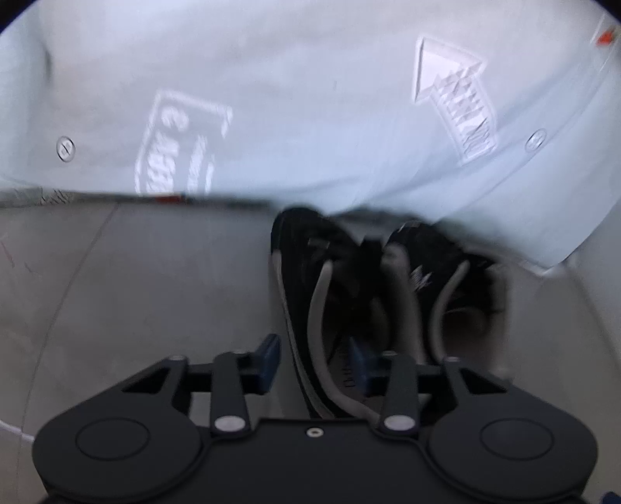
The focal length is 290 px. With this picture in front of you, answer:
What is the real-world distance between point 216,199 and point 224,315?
14.9 cm

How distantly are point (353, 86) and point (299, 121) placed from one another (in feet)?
0.184

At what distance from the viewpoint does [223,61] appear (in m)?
0.192

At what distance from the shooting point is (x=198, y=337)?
21.4cm

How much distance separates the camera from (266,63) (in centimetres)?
19.4

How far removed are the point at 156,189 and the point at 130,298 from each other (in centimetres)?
11.8

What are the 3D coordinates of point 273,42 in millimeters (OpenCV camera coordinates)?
(-35, -185, 184)

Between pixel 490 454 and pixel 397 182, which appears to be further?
pixel 397 182

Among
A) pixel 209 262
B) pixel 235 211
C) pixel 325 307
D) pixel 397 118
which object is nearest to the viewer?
pixel 325 307

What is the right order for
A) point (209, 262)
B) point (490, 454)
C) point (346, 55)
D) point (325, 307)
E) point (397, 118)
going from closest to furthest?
point (490, 454) < point (325, 307) < point (346, 55) < point (397, 118) < point (209, 262)

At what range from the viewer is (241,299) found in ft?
0.813

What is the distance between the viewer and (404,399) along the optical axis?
0.070 meters

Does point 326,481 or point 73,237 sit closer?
point 326,481

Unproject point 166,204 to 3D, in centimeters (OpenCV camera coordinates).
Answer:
(-18.2, -7.7, 31.3)

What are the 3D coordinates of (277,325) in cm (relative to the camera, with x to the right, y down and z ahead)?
(-3.2, 4.8, 23.7)

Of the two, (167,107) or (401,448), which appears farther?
(167,107)

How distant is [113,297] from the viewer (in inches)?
8.55

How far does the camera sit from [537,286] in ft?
1.166

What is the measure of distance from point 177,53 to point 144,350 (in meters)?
0.256

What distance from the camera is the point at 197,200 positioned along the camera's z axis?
0.321 m

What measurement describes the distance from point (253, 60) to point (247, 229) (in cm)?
17.6

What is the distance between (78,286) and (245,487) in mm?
281

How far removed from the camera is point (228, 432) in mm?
56
